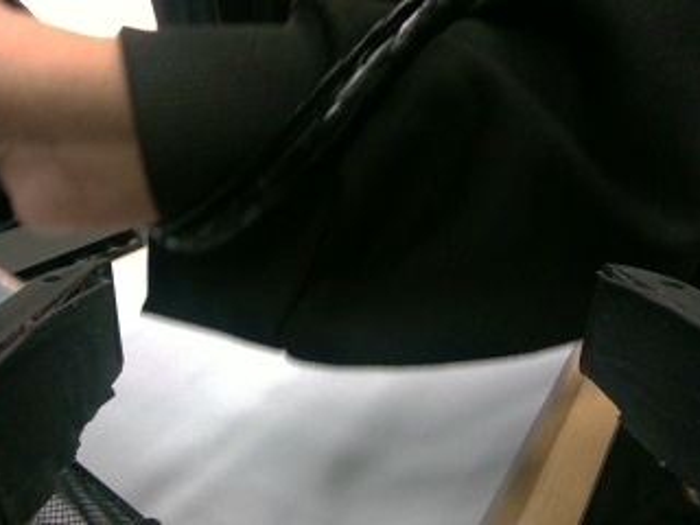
Find the distance between the spot at (1, 337) and the camera. (in cm) -> Around 6 cm
Taking depth into account, what's the distance between the spot at (622, 346) and the white tabletop at (281, 436)? (in cm) -> Around 24 cm
What depth would a depth sensor at the camera report for the spot at (348, 359)? (in cm) -> Around 18 cm
Is the white tabletop at (281, 436) more in the foreground than the spot at (243, 134)? (yes/no) -> No
I'd like the distance from the camera to the spot at (622, 346). (in cm) -> Around 9 cm
Could you estimate how far the spot at (274, 300) is from the camera? (in cm) -> Around 17 cm
I need to know if the spot at (464, 342) is closer than 10 cm to the camera. (yes/no) -> No
Taking depth into account, what's the distance between the spot at (348, 359) and the spot at (274, 300)? (in cm) -> Around 4 cm
